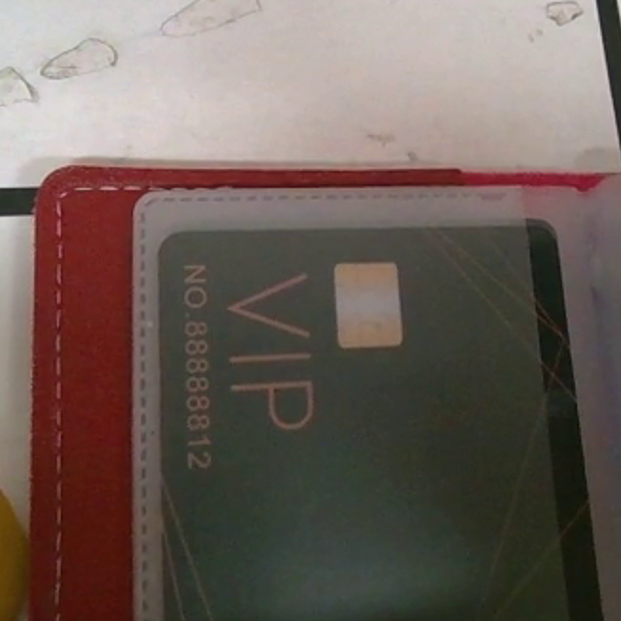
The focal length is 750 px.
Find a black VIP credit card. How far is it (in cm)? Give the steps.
Position in the image: (378, 532)
Edges: (164, 473), (582, 462)
Apparent size = √((582 - 164)² + (473 - 462)²) = 418 px
True size ≈ 5.3 cm
Depth = focal length × true size / apparent size = 750 × 5.3 / 418 = 9.5 cm
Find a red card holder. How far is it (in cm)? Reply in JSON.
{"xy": [80, 608], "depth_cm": 8.6}
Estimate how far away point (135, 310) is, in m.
0.093
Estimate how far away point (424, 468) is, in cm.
9.4
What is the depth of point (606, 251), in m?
0.107
